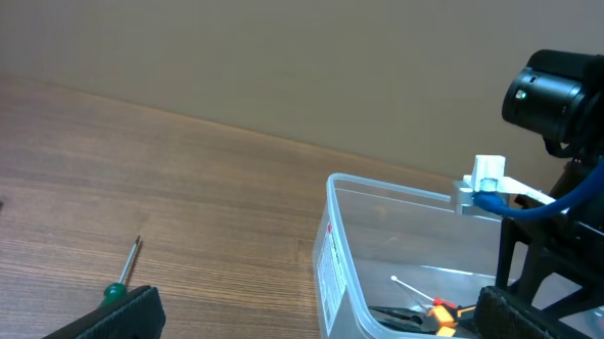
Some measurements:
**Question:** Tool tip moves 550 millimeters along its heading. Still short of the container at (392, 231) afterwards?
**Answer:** nope

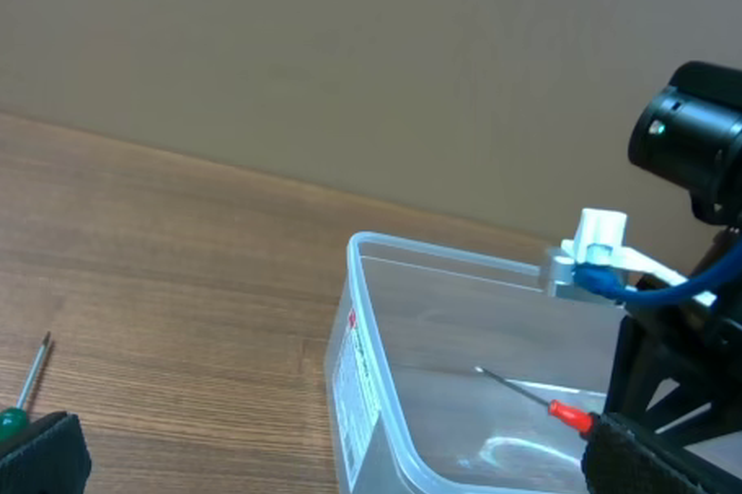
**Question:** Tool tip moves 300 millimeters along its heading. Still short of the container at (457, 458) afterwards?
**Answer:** nope

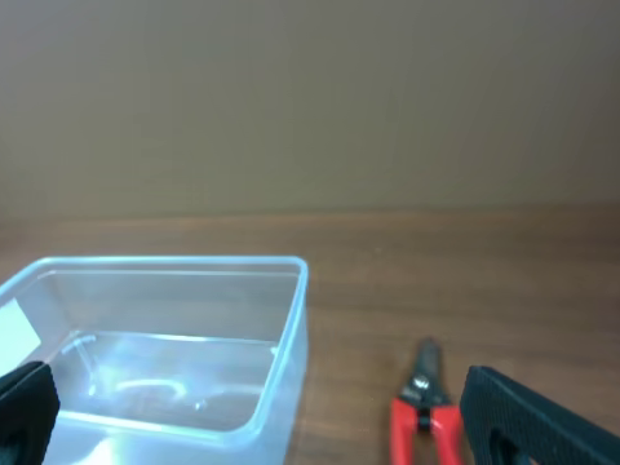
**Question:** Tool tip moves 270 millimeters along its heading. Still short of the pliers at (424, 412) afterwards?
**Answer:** nope

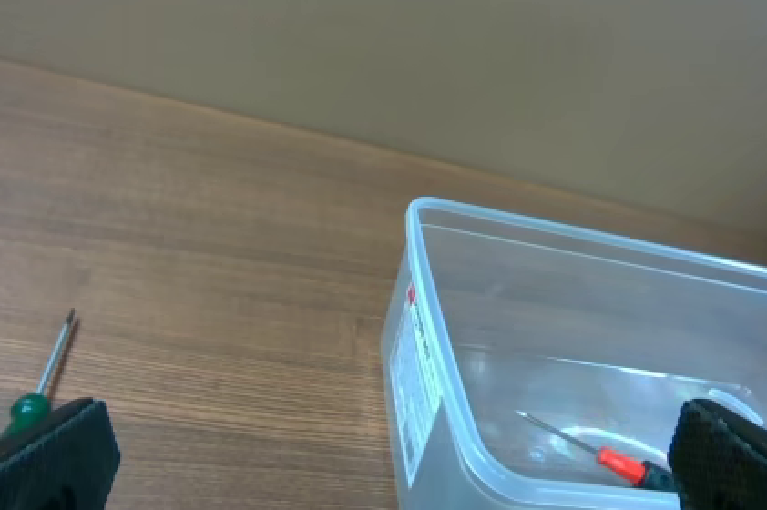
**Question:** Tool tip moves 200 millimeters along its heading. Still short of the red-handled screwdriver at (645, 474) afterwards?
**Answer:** nope

